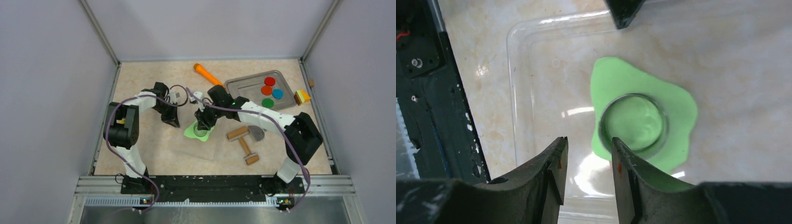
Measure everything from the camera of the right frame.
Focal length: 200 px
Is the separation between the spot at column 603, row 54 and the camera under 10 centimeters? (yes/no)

No.

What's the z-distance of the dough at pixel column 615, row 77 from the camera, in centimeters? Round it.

Around 24 centimeters.

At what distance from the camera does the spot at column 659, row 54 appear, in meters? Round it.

Around 0.23 meters.

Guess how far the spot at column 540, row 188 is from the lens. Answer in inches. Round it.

Around 3 inches.

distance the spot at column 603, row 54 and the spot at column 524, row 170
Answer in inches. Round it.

Around 7 inches.

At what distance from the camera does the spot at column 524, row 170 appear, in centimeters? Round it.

Around 9 centimeters.

